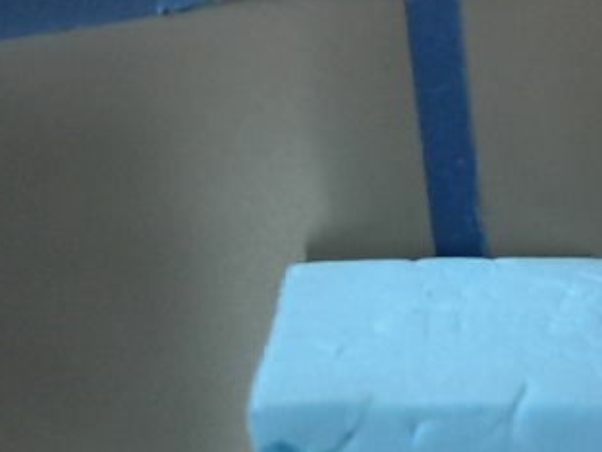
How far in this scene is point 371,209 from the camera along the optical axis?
0.562ft

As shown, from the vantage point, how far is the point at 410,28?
16.2 cm

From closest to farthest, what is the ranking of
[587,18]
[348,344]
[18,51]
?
1. [348,344]
2. [587,18]
3. [18,51]

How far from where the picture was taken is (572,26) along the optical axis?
0.157 m

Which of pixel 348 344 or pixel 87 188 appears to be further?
pixel 87 188

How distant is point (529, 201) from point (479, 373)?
0.182ft

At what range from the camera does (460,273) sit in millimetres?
160

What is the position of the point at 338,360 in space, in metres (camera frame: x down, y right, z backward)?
(0.019, 0.005, -0.127)

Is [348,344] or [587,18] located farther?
[587,18]

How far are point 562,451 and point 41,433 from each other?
0.122 metres

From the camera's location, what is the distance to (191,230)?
179 mm

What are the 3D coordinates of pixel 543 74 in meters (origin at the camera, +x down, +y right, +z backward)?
(-0.028, 0.044, -0.160)

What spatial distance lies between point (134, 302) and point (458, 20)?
85mm

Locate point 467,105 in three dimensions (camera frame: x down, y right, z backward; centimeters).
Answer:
(-2.2, 3.1, -16.3)

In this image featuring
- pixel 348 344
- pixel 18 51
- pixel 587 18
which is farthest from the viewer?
pixel 18 51

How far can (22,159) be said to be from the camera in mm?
182

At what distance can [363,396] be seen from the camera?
11.5 cm

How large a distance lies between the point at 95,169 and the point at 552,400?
10.4cm

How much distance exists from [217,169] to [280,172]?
0.012 metres

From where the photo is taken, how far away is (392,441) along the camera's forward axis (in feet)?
0.374

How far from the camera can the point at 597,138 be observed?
0.160m

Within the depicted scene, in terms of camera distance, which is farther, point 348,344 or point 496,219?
point 496,219

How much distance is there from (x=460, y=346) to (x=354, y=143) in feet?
0.178
